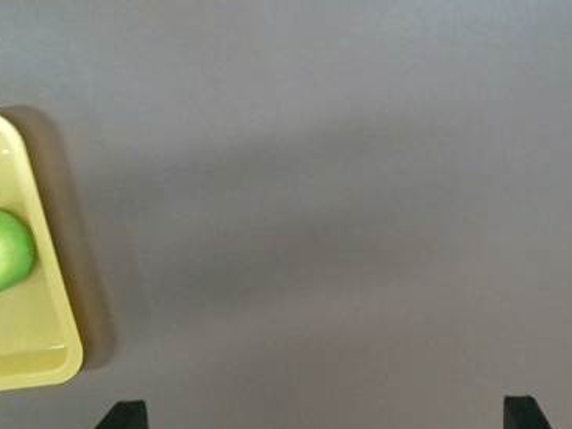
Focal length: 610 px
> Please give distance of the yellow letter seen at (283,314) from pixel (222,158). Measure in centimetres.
Can't see any yellow letter
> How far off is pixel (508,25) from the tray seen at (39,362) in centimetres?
53.6
